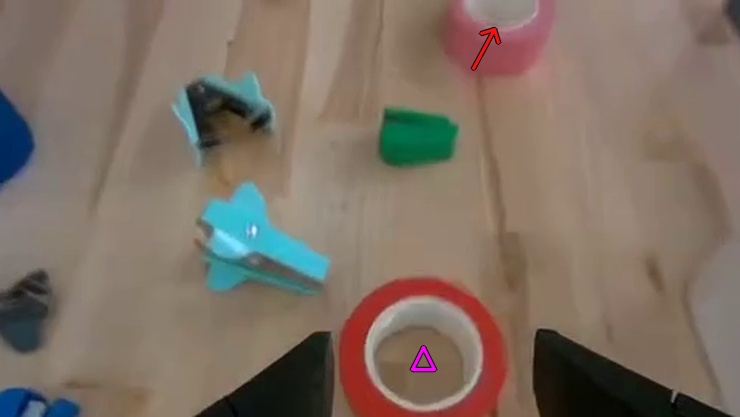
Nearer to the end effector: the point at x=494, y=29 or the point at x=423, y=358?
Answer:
the point at x=423, y=358
